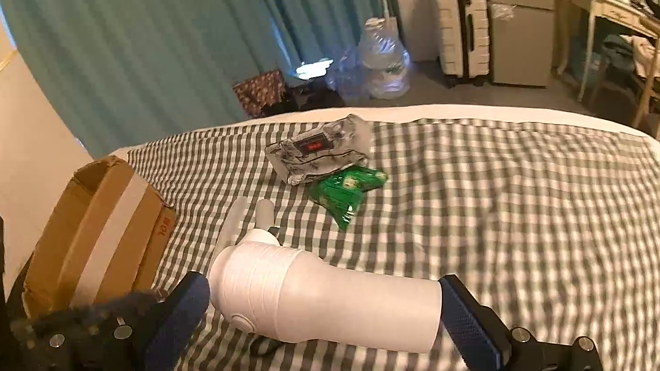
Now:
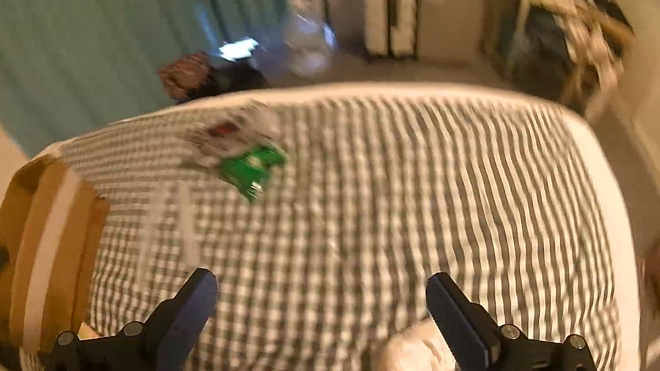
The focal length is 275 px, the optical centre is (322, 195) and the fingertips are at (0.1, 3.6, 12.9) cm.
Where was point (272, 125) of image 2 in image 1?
[369, 143]
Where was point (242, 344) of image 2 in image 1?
out of view
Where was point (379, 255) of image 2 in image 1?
[483, 294]
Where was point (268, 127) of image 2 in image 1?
[364, 145]
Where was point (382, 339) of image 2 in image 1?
out of view
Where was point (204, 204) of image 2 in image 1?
[288, 225]
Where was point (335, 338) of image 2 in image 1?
out of view
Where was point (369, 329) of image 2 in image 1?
out of view
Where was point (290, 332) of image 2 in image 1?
out of view
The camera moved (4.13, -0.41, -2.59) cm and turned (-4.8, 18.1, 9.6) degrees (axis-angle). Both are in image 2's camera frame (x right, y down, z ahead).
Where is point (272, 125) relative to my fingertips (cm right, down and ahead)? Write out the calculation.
Same point in image 1: (369, 143)
Lens distortion: too large to triangulate
Depth by eye ≈ 34.9 cm
Right of the camera ≈ -6.5 cm
Down from the camera ≈ -9.2 cm
Offset = (right, down, depth) - fingertips = (-6.5, -9.2, 34.9) - (0.1, 3.6, 12.9) = (-6.6, -12.8, 22.0) cm
If I closed now, would that point be between the fingertips? no
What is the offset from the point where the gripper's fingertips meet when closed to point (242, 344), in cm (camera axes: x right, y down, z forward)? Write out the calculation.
Same point in image 1: out of view, so can't triangulate
Depth by eye ≈ 22.2 cm
Right of the camera ≈ -7.5 cm
Down from the camera ≈ 14.0 cm
Offset = (right, down, depth) - fingertips = (-7.5, 14.0, 22.2) - (0.1, 3.6, 12.9) = (-7.6, 10.4, 9.3) cm
If I closed now, would that point be between the fingertips? no
